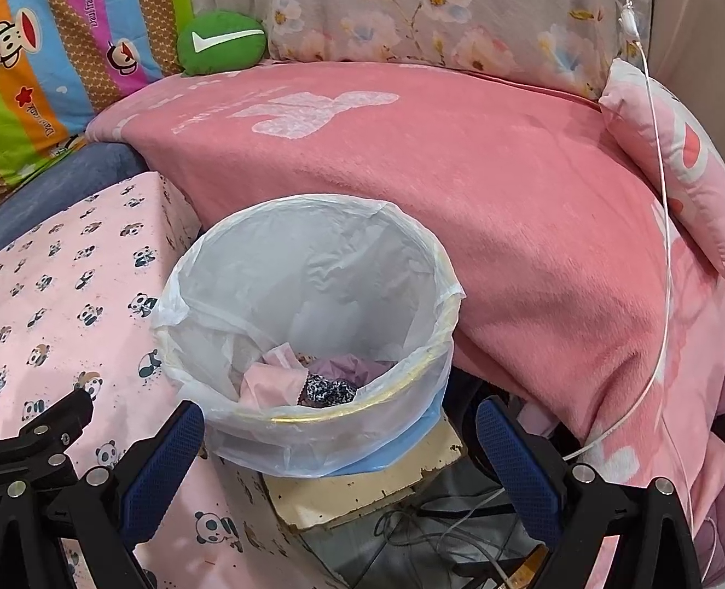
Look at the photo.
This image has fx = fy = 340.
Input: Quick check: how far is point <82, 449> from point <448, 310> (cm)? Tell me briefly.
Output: 29.1 cm or so.
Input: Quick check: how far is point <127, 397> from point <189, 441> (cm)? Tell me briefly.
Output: 16.2 cm or so.
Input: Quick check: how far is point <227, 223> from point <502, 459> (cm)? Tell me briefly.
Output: 31.3 cm or so.
